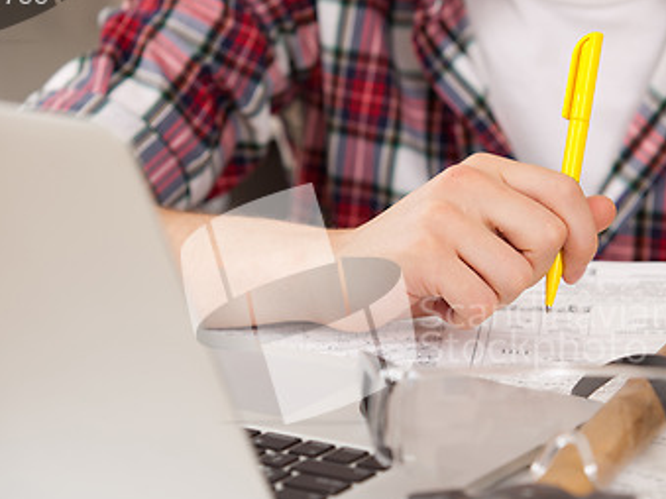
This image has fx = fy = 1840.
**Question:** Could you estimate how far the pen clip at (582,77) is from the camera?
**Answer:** 39.0 inches.

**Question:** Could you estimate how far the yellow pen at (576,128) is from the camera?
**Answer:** 39.0 inches.

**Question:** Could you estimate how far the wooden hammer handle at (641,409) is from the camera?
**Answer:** 32.6 inches.

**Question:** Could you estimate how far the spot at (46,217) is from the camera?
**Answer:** 27.0 inches.

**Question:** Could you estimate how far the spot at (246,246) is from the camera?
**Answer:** 41.9 inches.

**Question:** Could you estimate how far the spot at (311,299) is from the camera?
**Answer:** 40.2 inches.

